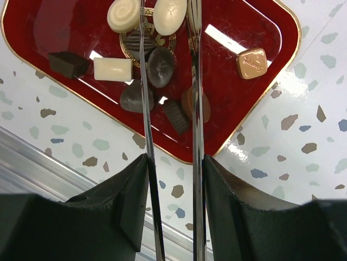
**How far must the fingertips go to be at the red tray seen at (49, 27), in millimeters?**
185

